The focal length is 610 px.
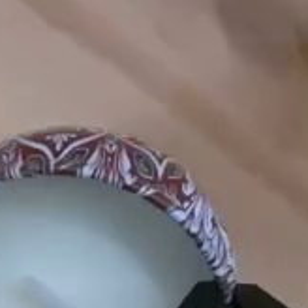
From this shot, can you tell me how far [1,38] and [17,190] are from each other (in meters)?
0.078

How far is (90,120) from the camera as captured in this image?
170mm

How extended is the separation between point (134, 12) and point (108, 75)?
0.018 meters

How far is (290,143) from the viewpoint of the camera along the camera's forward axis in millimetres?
154

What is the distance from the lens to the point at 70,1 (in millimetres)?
167

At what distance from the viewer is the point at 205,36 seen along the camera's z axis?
0.517 ft

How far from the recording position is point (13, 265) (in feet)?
0.372

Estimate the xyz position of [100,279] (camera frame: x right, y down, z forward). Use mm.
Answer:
(-10, 24, 114)

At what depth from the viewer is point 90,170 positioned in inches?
4.31

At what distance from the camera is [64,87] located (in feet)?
0.562

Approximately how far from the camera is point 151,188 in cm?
11.0

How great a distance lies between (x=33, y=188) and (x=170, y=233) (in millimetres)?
26

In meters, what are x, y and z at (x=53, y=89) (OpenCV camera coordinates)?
(-0.028, -0.018, 0.172)

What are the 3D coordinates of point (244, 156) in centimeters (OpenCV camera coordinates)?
(2.4, 0.1, 15.8)

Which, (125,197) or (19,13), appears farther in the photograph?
(19,13)

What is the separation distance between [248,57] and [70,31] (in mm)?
49

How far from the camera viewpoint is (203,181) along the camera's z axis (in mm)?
162
